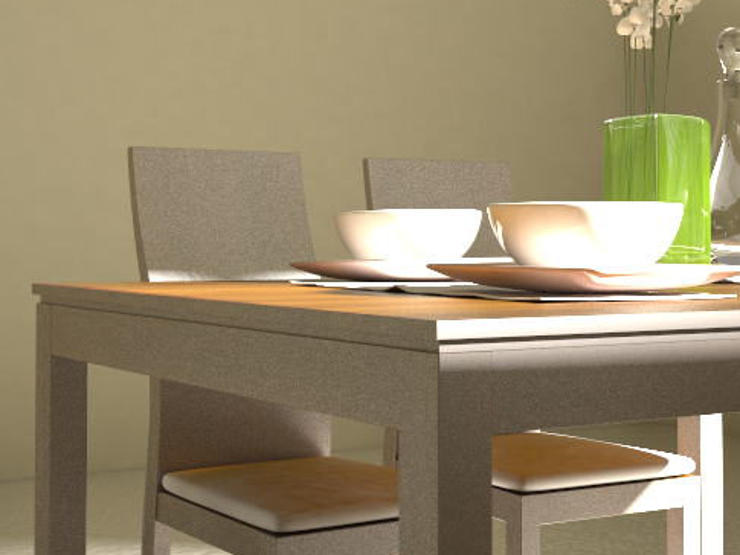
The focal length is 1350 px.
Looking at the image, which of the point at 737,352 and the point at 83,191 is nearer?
the point at 737,352

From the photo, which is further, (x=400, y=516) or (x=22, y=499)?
(x=22, y=499)

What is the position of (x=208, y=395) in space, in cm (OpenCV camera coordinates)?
(-27, 20, 229)

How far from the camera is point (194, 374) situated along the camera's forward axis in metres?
1.58

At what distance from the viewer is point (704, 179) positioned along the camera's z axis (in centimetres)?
205

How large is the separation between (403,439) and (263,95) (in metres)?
4.10

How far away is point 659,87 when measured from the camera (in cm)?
636

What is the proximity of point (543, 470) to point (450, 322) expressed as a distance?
3.87 feet

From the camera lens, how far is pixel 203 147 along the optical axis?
5.08 m

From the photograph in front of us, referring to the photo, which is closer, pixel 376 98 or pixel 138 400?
pixel 138 400

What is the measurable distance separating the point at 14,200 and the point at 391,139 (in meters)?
1.64

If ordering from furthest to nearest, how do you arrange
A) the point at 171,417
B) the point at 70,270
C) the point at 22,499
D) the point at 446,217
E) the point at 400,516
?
the point at 70,270
the point at 22,499
the point at 171,417
the point at 446,217
the point at 400,516

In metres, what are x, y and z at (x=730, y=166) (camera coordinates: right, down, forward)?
(0.60, -0.19, 2.32)

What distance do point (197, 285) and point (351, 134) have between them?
3.56 metres

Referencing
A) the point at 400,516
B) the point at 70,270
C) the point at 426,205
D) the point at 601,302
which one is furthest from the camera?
the point at 70,270

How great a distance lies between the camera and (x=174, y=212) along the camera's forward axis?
233cm

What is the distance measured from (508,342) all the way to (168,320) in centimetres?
54

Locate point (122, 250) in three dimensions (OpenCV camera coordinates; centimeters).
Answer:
(-91, -10, 490)

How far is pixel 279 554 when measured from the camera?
6.30 ft

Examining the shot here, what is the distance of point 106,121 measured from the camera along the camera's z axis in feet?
15.9

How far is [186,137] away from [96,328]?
10.8 feet

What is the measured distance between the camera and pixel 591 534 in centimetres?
405

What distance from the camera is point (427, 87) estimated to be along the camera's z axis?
18.6ft
